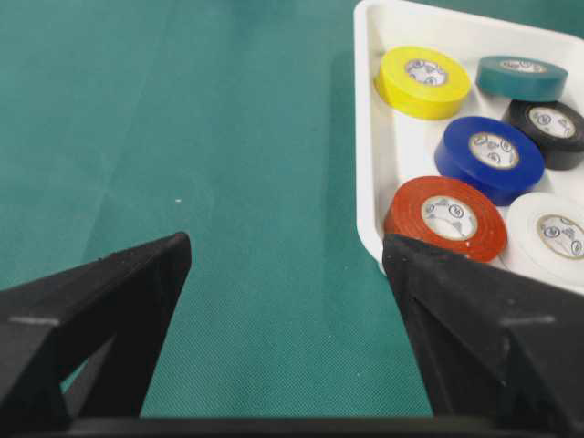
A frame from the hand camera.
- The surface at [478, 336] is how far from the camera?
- It's about 3.8 inches away.
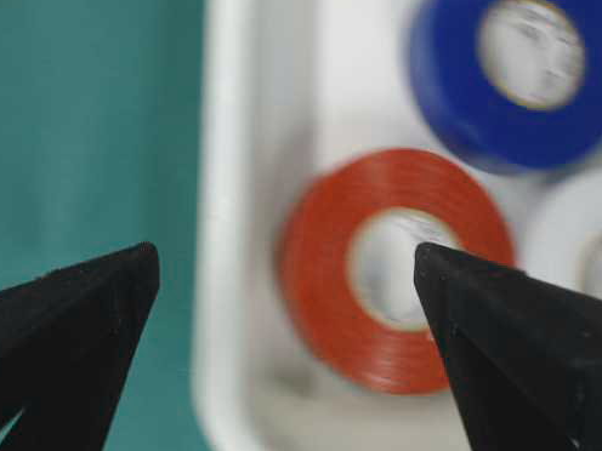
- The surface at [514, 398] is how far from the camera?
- It's about 4.9 inches away.
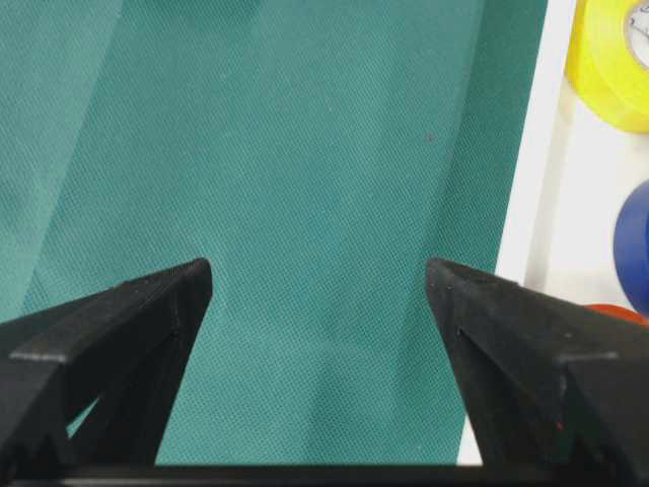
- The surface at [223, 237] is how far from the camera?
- It's about 9.7 inches away.
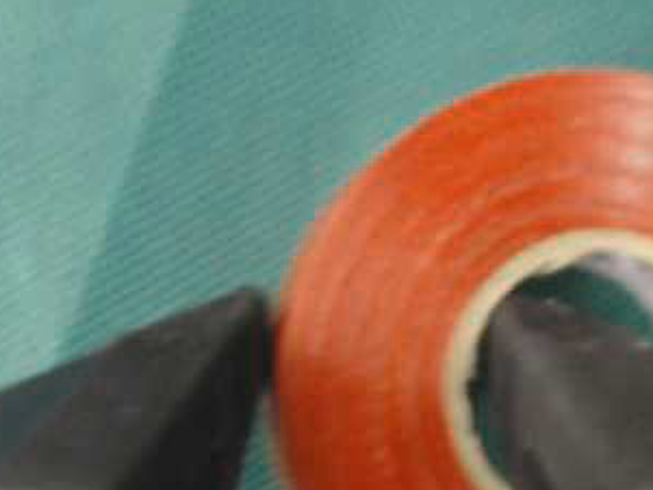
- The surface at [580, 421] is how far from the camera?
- It's about 4.1 inches away.
